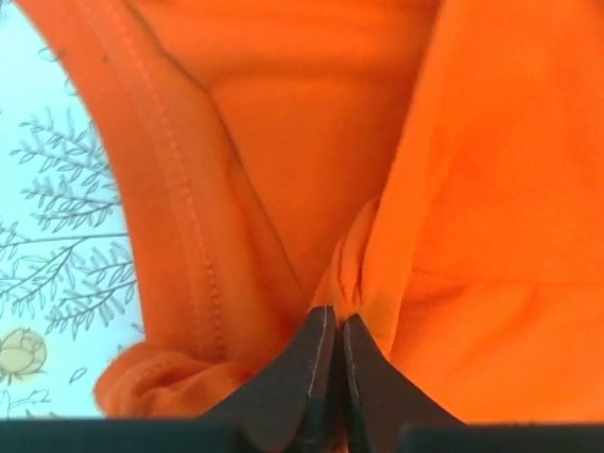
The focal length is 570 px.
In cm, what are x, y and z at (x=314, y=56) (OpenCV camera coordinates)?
(0.4, -4.9, 16.8)

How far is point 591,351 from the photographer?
158 mm

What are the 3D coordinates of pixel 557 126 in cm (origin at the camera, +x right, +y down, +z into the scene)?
(7.4, -2.9, 16.0)

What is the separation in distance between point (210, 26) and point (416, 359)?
0.114 meters

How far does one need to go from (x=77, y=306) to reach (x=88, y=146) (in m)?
0.055

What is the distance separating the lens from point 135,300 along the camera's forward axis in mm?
197

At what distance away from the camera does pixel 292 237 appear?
0.180m

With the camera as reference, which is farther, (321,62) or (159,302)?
(159,302)

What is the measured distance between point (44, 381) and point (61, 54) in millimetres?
113

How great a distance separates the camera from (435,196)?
165mm

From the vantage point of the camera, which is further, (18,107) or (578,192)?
(18,107)

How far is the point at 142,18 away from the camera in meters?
0.172

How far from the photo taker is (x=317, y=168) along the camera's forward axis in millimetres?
176

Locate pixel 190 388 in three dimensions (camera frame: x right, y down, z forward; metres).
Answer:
(-0.031, 0.046, 0.159)

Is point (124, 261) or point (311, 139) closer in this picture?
point (311, 139)

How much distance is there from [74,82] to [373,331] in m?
0.122

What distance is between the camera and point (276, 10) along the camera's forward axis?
0.554ft

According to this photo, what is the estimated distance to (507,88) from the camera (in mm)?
160

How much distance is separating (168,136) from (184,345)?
68mm

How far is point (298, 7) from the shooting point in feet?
0.552

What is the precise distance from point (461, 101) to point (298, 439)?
0.121 metres
